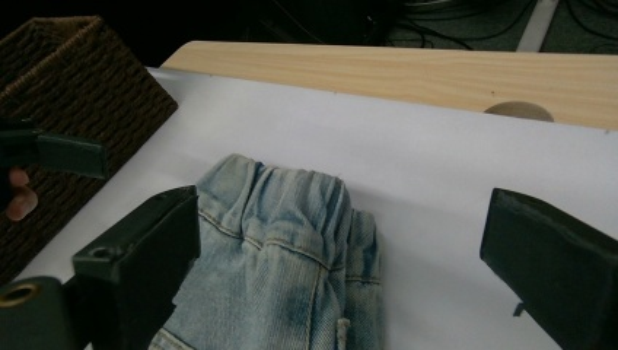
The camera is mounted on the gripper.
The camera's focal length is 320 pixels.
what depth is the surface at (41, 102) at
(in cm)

29.4 centimeters

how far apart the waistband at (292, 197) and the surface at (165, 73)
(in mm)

414 millimeters

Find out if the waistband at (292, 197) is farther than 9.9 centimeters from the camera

Yes

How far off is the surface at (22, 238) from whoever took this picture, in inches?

12.3 inches

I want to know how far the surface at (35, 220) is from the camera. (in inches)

12.4 inches

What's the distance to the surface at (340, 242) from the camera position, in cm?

16.5 centimeters

